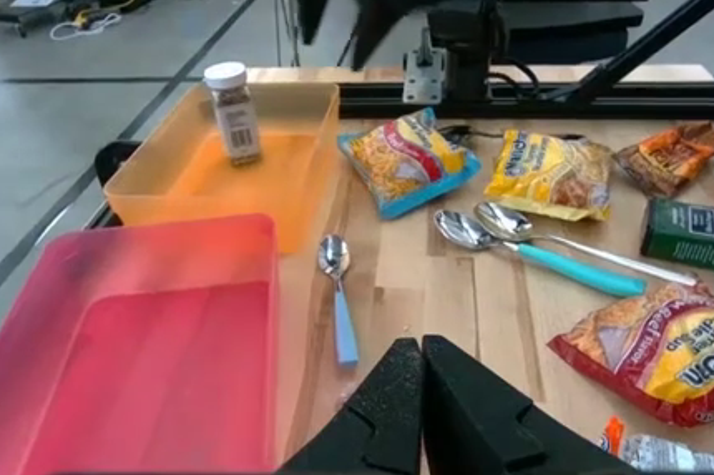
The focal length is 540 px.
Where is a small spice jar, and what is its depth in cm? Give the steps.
Position in the image: (224, 75)
Edge pixels: (222, 64), (246, 163)
Apparent size = √((246 - 222)² + (163 - 64)²) = 102 px
Actual size ≈ 11.2 cm
Depth = focal length · actual size / apparent size = 540 · 11.2 / 102 = 59.3 cm
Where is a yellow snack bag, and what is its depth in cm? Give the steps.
Position in the image: (550, 175)
Edge pixels: (495, 168), (607, 184)
Apparent size = √((607 - 495)² + (184 - 168)²) = 113 px
Actual size ≈ 10.8 cm
Depth = focal length · actual size / apparent size = 540 · 10.8 / 113 = 51.6 cm
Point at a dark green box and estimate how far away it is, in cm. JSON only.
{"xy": [698, 235], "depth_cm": 45.7}
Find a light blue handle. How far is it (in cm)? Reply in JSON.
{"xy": [598, 278], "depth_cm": 44.9}
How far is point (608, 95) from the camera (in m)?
0.698
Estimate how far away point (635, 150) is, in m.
0.585
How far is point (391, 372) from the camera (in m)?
0.086
